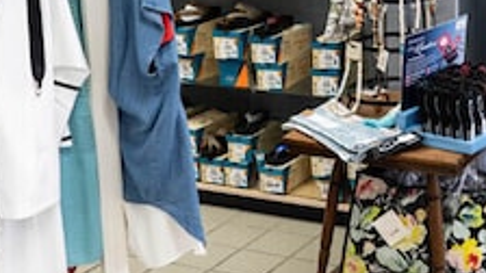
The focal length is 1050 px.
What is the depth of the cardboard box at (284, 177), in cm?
453.1
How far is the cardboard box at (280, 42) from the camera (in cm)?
453.5
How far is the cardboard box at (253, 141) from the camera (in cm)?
459.8
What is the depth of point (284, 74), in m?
4.549
